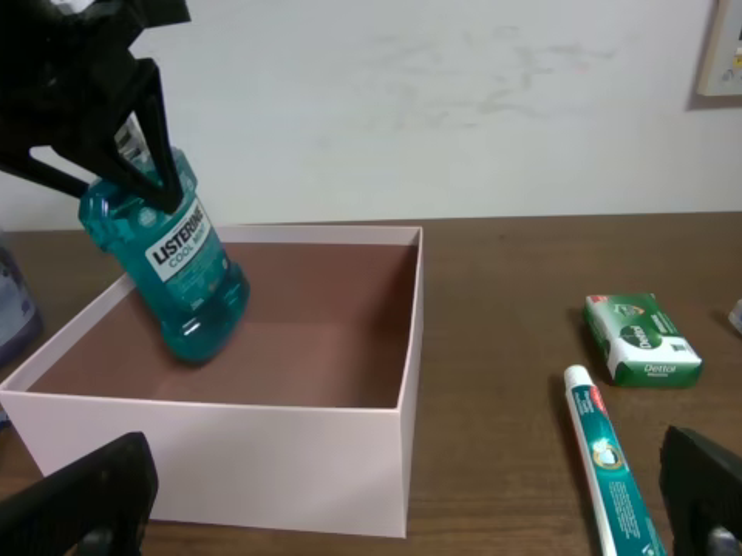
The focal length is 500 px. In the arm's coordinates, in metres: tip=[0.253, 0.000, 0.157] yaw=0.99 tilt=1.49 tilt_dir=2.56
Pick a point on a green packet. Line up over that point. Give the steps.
Green packet: at (654, 362)
Going straight down, the gripper lands: below the picture
Error right in the picture ≈ 0.170 m
Error up in the picture ≈ 0.202 m
Picture right, in the arm's axes = (cos(yaw), sin(yaw)) = (cos(0.99), sin(0.99)) = (0.549, 0.836)
Picture up, in the arm's axes = (-sin(yaw), cos(yaw)) = (-0.836, 0.549)
Move = error right × picture right + error up × picture up = 0.170 × (0.549, 0.836) + 0.202 × (-0.836, 0.549) = (-0.076, 0.253) m
Target = tip + move = (0.253, 0.000) + (-0.076, 0.253) = (0.177, 0.253) m
Length of the move = √((-0.076)² + 0.253²) = 0.264 m
Lined up before moving (within 0.02 m)? 0.264 ≥ 0.02, so no
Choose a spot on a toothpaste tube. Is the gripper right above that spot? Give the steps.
Toothpaste tube: at (626, 532)
Going straight down, the gripper lands: below the picture
Error right in the picture ≈ 0.108 m
Error up in the picture ≈ 0.085 m
Picture right, in the arm's axes = (cos(yaw), sin(yaw)) = (cos(0.99), sin(0.99)) = (0.549, 0.836)
Picture up, in the arm's axes = (-sin(yaw), cos(yaw)) = (-0.836, 0.549)
Move = error right × picture right + error up × picture up = 0.108 × (0.549, 0.836) + 0.085 × (-0.836, 0.549) = (-0.012, 0.137) m
Target = tip + move = (0.253, 0.000) + (-0.012, 0.137) = (0.241, 0.137) m
Length of the move = √((-0.012)² + 0.137²) = 0.138 m
Lined up (within 0.02 m)? 0.138 ≥ 0.02, so no
